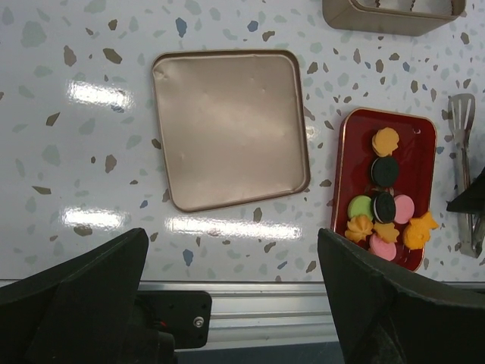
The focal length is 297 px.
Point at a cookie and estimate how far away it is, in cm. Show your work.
Pixel: (385, 206)
Opposite edges: (384, 192), (384, 223)
Span in pixels = 223 - 192 = 31 px
Physical span ~ 4.5 cm
Distance = focal length * physical span / span in pixels = 297 * 4.5 / 31 = 43.1 cm
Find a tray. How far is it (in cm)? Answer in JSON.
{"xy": [421, 151], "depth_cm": 45.5}
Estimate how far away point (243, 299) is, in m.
0.392
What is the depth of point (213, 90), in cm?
35.7
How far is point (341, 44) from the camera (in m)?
0.406
